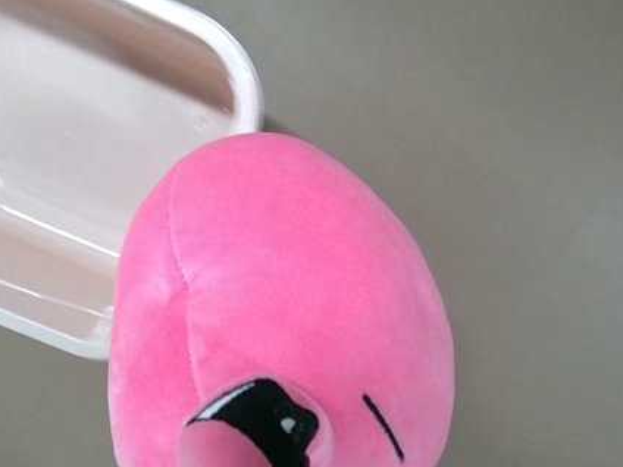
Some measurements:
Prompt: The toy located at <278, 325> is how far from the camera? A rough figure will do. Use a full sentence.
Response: Relative to the camera, the toy located at <278, 325> sits at a depth of 18 cm.

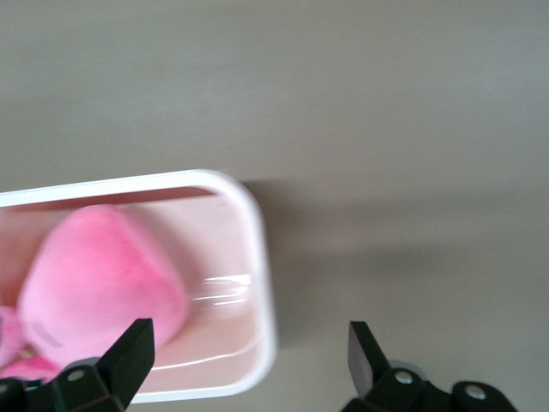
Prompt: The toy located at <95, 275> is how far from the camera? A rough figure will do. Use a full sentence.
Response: Relative to the camera, the toy located at <95, 275> sits at a depth of 34 cm.

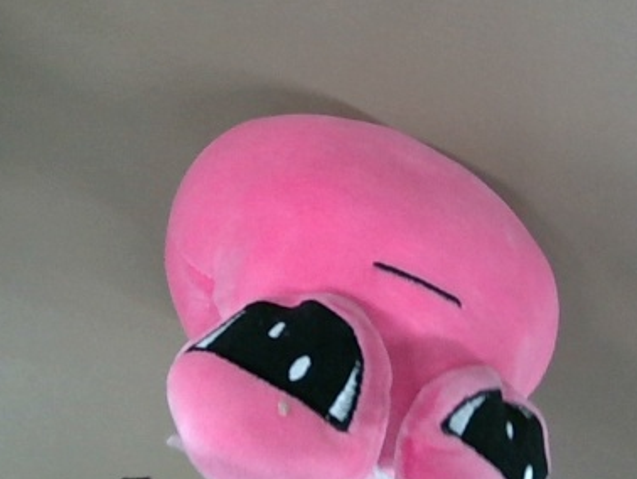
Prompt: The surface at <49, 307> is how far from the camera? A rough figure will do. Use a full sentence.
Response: Relative to the camera, the surface at <49, 307> sits at a depth of 41 cm.

